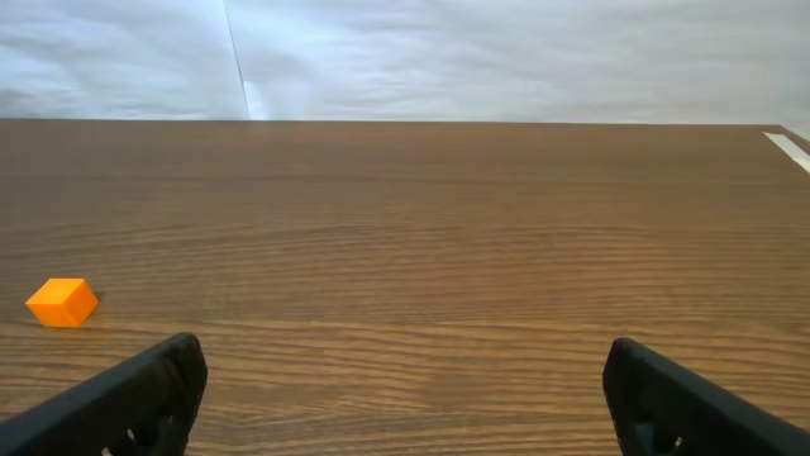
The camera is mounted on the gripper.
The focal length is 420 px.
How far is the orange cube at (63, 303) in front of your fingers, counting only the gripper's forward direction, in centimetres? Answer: 15.9 centimetres
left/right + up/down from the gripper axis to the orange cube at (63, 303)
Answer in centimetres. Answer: Left: 24.8 centimetres, then down: 11.2 centimetres
